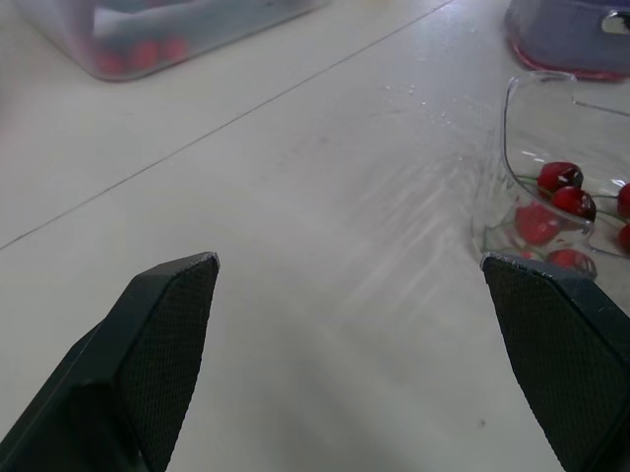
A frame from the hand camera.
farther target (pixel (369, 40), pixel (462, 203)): Pixel (369, 40)
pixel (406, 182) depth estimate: 303 mm
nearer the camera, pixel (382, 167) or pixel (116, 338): Pixel (116, 338)
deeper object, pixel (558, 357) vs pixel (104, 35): Pixel (104, 35)
